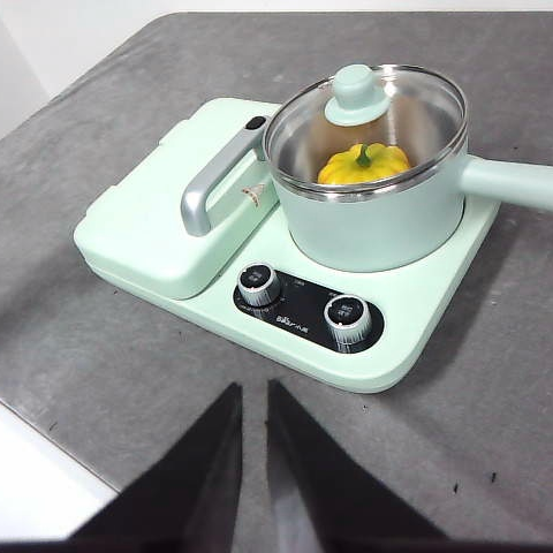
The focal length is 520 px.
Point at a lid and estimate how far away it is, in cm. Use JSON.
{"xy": [410, 108], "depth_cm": 43.0}
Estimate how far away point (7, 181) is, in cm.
81.3
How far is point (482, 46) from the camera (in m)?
0.70
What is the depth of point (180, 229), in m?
0.48
